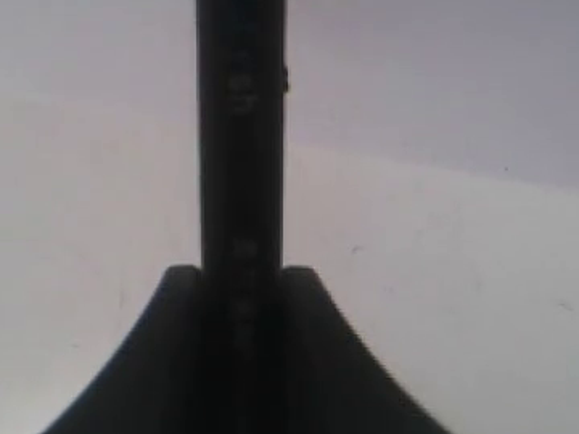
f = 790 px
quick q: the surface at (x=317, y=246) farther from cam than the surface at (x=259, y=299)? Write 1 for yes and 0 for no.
1
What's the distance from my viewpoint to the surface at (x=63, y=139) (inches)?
7.6 in
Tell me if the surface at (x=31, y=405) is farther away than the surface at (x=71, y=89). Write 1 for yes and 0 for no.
1
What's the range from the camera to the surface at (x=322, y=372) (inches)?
3.4 in
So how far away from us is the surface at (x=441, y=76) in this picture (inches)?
6.6 in
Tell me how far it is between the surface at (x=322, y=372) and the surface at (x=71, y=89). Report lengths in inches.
4.8 in
